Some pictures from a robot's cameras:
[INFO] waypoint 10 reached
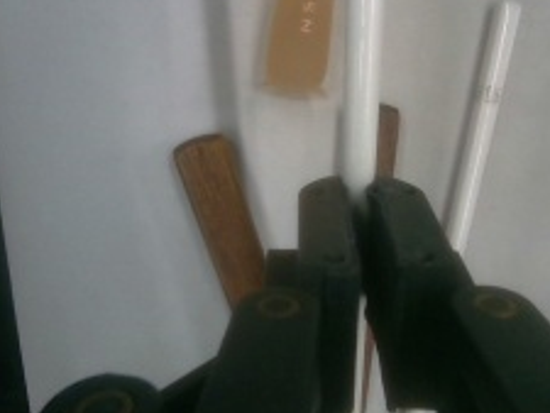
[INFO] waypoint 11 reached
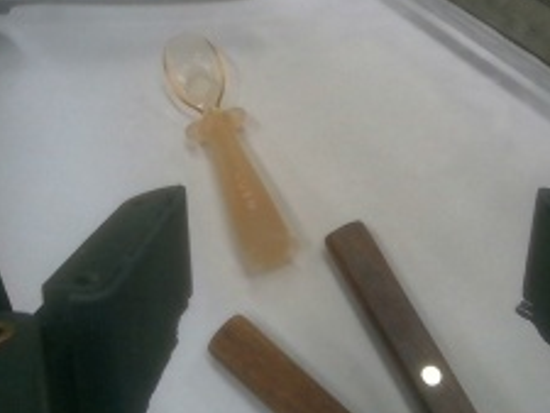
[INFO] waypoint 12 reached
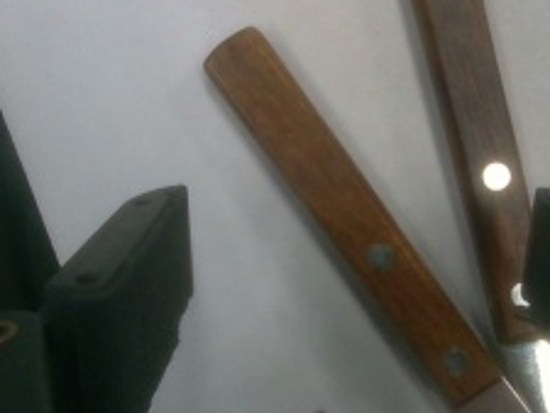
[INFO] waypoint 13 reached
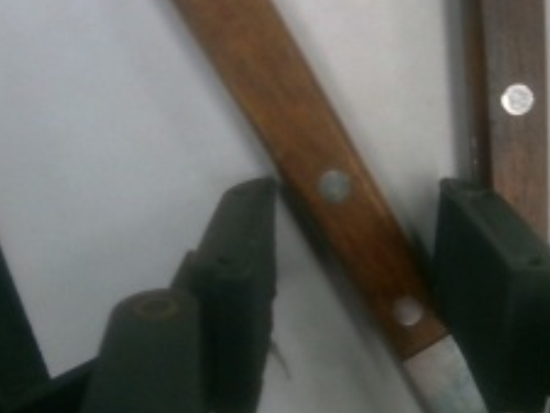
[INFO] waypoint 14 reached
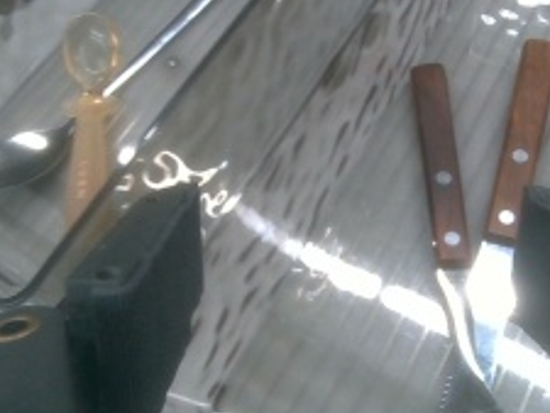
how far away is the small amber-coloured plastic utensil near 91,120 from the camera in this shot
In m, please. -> 0.265 m
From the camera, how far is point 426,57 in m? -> 0.254 m
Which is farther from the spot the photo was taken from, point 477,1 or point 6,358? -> point 477,1
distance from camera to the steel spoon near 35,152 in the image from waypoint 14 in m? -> 0.258 m
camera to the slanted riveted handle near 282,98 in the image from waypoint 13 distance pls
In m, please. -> 0.100 m
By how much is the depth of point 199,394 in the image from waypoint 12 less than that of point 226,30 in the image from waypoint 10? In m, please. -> 0.028 m
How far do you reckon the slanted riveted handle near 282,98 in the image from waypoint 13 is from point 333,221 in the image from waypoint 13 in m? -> 0.026 m
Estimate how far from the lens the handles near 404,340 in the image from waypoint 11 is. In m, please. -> 0.169 m
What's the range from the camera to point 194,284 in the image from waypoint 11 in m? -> 0.202 m
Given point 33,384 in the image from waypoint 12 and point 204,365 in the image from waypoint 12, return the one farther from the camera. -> point 204,365 in the image from waypoint 12
